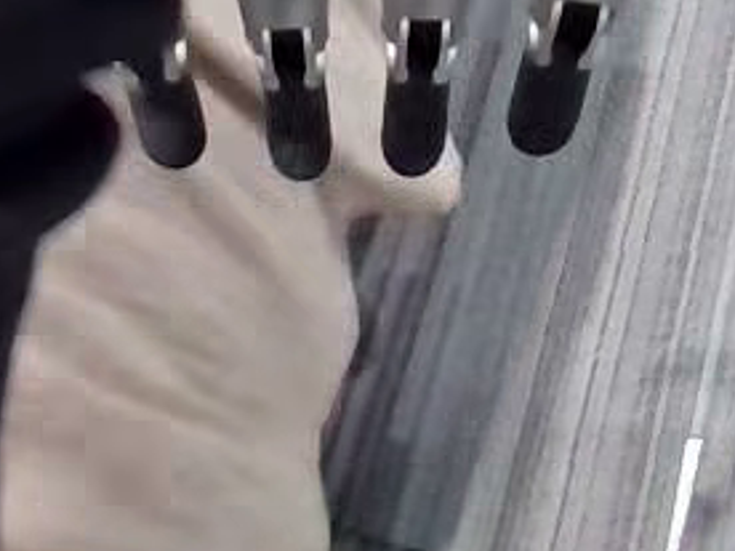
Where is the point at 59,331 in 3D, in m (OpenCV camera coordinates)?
(-0.103, 0.019, 0.284)

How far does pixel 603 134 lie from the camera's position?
68.8cm

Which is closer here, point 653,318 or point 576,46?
point 576,46

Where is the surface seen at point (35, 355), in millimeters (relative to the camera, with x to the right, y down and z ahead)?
(-107, 26, 274)

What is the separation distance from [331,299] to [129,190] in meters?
0.164

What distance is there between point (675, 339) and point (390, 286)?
238 mm

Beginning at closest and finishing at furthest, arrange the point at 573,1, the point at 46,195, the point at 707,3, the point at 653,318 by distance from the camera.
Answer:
the point at 46,195 → the point at 573,1 → the point at 653,318 → the point at 707,3

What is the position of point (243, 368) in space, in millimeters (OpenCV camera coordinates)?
(-56, 43, 380)

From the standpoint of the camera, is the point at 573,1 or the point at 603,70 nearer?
the point at 573,1

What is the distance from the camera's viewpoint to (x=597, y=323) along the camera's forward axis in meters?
0.627

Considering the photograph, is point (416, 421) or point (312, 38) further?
point (416, 421)

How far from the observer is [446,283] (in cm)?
69.1

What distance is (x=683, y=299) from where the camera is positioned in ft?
1.999

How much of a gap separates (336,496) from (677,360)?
28.2 cm

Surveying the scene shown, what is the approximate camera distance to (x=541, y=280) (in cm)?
65.8

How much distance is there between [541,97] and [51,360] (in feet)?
0.621

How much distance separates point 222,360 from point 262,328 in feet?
0.114

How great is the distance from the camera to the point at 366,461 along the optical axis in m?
0.654

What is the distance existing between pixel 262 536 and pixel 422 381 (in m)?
0.290

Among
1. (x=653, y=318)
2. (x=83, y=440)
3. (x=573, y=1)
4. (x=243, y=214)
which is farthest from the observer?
(x=653, y=318)

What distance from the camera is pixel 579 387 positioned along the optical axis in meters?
0.612

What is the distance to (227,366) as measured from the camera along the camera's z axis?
0.368 meters

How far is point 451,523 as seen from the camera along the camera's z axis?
60.7cm
